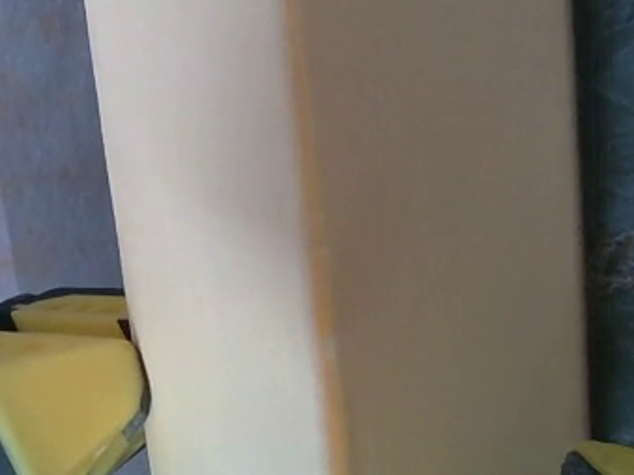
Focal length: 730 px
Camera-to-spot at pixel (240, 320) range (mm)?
107

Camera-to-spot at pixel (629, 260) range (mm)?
106

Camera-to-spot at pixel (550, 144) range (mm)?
91

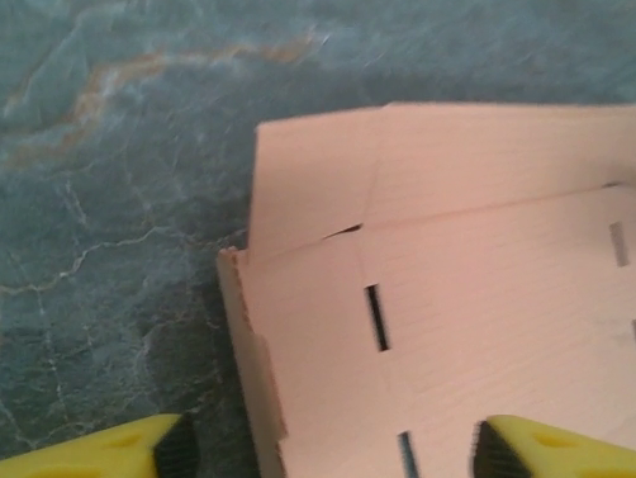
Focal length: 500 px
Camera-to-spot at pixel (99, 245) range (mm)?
121

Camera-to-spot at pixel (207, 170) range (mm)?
139

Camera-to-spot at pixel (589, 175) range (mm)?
216

